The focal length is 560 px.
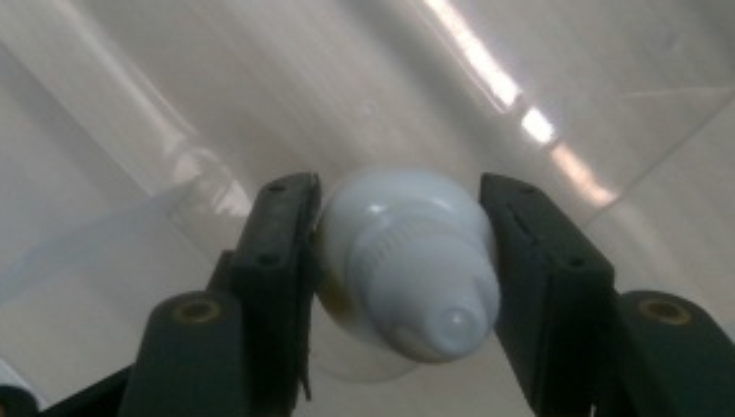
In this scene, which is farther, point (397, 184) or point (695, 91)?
point (695, 91)

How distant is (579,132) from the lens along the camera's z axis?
0.176 m

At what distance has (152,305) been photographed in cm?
18.2

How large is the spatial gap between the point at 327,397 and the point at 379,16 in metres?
0.126

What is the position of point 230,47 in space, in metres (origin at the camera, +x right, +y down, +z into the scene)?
(-0.042, -0.049, 0.165)

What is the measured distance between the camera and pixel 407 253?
0.255ft

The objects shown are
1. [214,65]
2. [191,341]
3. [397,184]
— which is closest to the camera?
[191,341]

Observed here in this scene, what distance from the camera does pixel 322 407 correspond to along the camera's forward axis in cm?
19.4

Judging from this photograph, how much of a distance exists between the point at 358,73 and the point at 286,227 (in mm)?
94

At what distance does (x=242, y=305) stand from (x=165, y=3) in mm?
122

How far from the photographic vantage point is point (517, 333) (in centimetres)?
8.7

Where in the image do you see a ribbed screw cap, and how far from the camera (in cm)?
(415, 274), 7.6 cm

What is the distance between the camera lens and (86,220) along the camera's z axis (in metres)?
0.175

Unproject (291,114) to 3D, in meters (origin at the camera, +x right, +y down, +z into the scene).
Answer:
(-0.024, -0.029, 0.170)

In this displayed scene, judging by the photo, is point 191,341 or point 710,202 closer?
point 191,341

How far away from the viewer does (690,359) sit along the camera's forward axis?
0.064 m

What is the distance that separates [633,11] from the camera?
0.169m

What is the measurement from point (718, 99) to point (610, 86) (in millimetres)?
35
